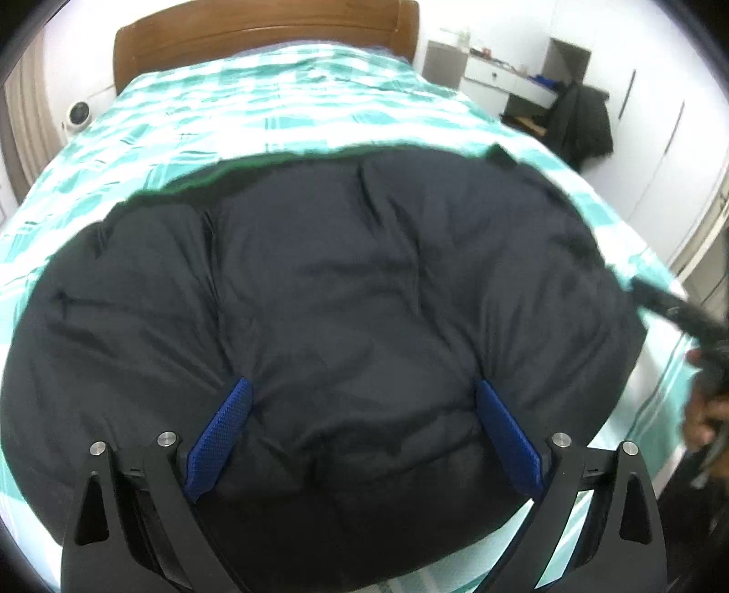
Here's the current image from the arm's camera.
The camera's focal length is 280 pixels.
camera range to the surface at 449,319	12.2 cm.
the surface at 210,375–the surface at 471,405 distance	11.1 cm.
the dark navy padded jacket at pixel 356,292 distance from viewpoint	12.7 cm.
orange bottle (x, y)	No orange bottle visible.
